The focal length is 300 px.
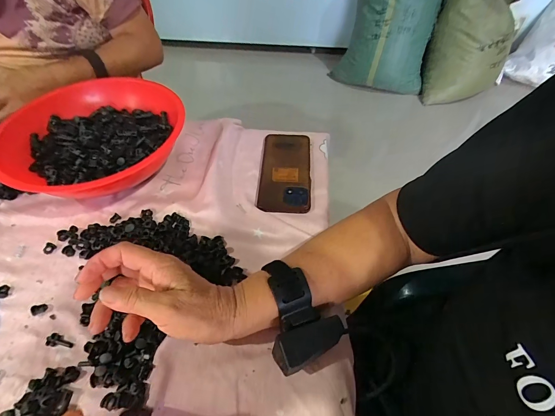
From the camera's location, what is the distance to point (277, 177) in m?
0.45

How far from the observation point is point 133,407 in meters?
0.27

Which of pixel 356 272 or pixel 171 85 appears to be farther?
pixel 171 85

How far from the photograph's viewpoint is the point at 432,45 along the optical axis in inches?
54.09

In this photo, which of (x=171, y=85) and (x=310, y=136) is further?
(x=171, y=85)

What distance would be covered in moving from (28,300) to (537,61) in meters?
2.05

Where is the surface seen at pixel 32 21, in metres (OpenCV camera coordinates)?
(-0.462, -0.352, 0.559)

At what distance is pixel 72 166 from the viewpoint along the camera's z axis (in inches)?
16.43

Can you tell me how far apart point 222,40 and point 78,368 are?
195.8cm

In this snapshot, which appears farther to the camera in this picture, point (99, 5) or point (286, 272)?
point (99, 5)

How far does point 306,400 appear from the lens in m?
0.28

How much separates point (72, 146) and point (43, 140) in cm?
7.1

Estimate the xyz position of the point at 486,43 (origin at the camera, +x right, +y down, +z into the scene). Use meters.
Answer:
(0.878, -0.691, 1.243)

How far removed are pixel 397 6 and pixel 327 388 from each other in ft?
4.76

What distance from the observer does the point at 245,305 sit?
0.27 metres

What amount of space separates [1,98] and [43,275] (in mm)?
359

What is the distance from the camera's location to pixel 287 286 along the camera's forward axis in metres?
0.29

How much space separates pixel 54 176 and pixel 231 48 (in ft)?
5.29

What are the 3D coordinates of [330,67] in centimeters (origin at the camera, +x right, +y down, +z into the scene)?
(30.3, -80.4, 169.3)

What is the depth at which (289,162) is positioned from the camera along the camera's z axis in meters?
0.47

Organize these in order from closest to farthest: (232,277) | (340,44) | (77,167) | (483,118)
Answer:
(232,277), (77,167), (483,118), (340,44)

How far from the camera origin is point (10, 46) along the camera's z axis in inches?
22.91

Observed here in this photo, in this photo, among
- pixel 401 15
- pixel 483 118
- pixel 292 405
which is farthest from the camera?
pixel 483 118
